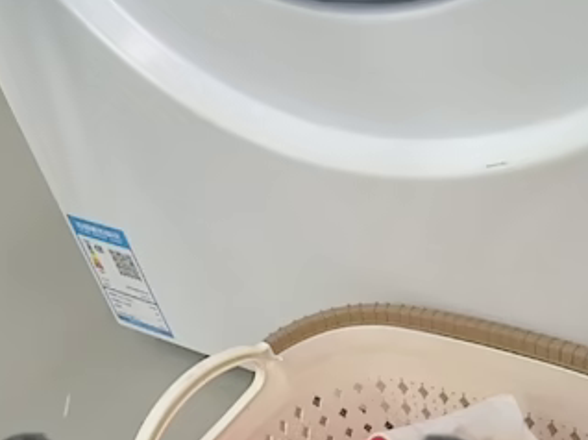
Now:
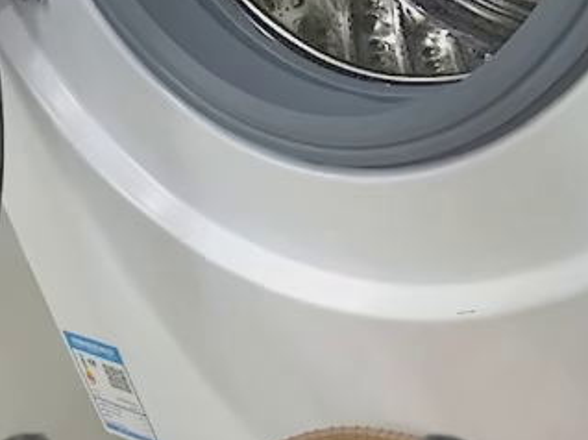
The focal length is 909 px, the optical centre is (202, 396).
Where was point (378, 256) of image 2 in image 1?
[396, 107]
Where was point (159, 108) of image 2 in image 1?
out of view
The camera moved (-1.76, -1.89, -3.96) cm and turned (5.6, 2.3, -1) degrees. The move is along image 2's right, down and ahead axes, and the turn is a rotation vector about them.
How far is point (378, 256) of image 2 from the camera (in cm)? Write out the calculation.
In image 1: (396, 107)
Lens distortion: small
With the camera's turn undone = (396, 107) rotated by (-5.6, -2.3, 1) degrees = (358, 207)
Parallax in y = 207 − 256 = -49 px
Pixels from centre = 207 − 396 = -189 px
Depth = (focal length × move down − pixels from centre × move ahead) / parallax = (909 × (-1.89) − (-189) × (-3.96)) / (-49) = (-1718.01 − 748.44) / (-49) = -2466.45 / (-49) = 50.3 cm
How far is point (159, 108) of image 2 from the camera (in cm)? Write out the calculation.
In image 1: out of view, so can't triangulate
Depth ≈ 54.0 cm
